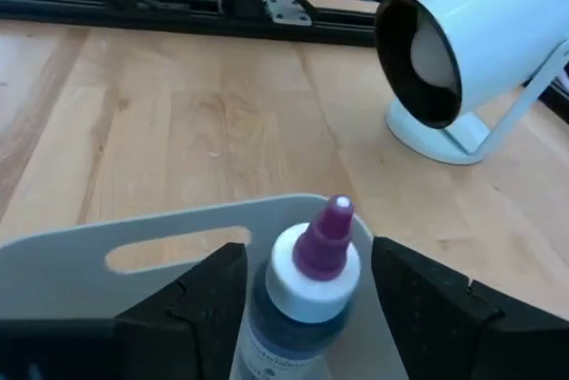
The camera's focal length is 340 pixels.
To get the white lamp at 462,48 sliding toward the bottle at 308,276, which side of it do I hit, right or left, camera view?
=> right
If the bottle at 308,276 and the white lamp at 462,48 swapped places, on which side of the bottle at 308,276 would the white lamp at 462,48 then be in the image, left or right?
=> left
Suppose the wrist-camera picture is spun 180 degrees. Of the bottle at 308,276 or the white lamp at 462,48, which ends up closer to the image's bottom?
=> the white lamp
